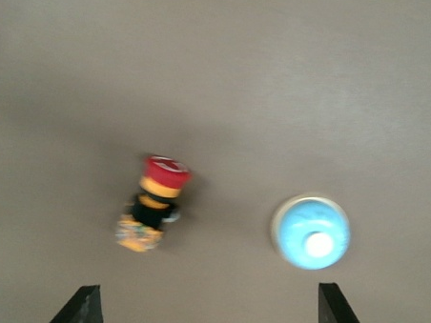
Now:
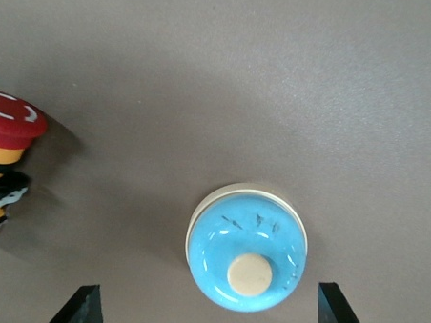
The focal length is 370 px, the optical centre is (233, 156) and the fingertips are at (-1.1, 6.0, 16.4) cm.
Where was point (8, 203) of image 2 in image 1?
[174, 219]
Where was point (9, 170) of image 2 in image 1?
[171, 201]
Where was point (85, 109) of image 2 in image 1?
[208, 161]
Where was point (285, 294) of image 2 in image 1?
[339, 257]
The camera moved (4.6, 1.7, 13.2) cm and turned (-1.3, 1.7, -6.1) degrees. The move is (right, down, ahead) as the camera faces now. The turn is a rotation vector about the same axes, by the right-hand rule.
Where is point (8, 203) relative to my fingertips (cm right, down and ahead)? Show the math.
Match in image 1: (174, 219)
Lens distortion: small
Corrected for the turn = (174, 219) rotated by (1.3, -1.7, 6.1) degrees = (157, 204)
Parallax in x = 157 - 8 = 149 px
Pixels from centre = 157 - 233 = -76 px
Depth = (focal length * move right - pixels from centre * move ahead) / parallax = (370 * 4.6 - (-76) * 13.2) / 149 = (1702 - (-1003.2)) / 149 = 2705.2 / 149 = 18.2 cm
Right of the camera: about -11.3 cm
Down from the camera: about 2.3 cm
From the fingertips = (right, down, depth) - fingertips = (-11.3, 2.3, 18.2) - (-1.1, 6.0, 16.4) = (-10.2, -3.7, 1.8) cm
If I closed now, would that point be between the fingertips? no
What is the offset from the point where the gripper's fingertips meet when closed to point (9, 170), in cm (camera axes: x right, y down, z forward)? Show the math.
Match in image 1: (171, 201)
Lens distortion: small
Corrected for the turn = (171, 201) rotated by (1.3, -1.7, 6.1) degrees = (156, 185)
Parallax in x = 156 - 9 = 147 px
Pixels from centre = 156 - 233 = -77 px
Depth = (focal length * move right - pixels from centre * move ahead) / parallax = (370 * 4.6 - (-77) * 13.2) / 147 = (1702 - (-1016.4)) / 147 = 2718.4 / 147 = 18.5 cm
Right of the camera: about -11.4 cm
Down from the camera: about 0.7 cm
From the fingertips = (right, down, depth) - fingertips = (-11.4, 0.7, 18.5) - (-1.1, 6.0, 16.4) = (-10.3, -5.3, 2.1) cm
If I closed now, would that point be between the fingertips? no
